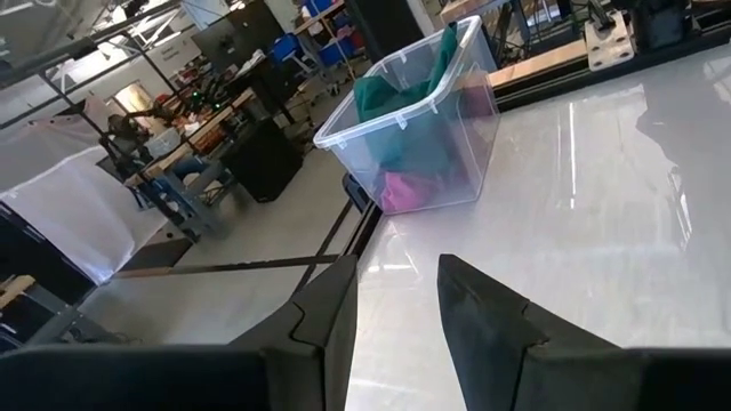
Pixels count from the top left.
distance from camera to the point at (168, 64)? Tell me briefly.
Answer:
Looks like 13.7 ft.
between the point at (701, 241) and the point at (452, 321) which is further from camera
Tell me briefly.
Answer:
Probably the point at (701, 241).
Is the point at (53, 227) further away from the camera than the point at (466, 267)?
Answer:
Yes.
